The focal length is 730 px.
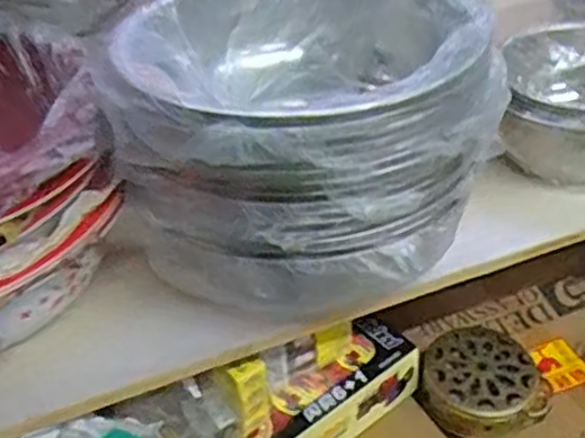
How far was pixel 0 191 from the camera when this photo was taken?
59.7 centimetres

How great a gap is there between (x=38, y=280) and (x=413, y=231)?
1.094 feet

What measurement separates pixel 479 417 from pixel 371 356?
151mm

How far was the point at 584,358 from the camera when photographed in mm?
1073

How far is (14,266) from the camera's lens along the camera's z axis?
633mm

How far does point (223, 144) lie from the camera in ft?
1.93

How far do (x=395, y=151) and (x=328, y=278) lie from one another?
0.438ft

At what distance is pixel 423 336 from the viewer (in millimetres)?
1111

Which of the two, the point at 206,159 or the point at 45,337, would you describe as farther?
the point at 45,337

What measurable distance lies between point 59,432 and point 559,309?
801mm

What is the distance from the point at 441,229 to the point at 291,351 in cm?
25.7

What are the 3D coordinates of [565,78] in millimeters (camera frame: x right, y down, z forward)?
(378, -195, 991)

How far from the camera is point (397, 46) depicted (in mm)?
820

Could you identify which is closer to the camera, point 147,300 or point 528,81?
point 147,300

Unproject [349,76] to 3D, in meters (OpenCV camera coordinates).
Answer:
(0.068, -0.168, 0.854)

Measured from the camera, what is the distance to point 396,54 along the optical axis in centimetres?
81.8

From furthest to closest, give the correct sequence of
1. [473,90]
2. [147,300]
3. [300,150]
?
[147,300] → [473,90] → [300,150]

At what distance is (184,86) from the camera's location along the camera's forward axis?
2.043 feet

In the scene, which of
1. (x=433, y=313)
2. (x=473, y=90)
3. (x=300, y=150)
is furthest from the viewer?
(x=433, y=313)

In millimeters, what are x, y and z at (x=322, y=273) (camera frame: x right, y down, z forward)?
(27, 49, 652)

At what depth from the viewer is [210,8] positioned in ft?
2.84

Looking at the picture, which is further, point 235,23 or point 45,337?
point 235,23

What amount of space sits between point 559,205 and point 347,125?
1.410 ft
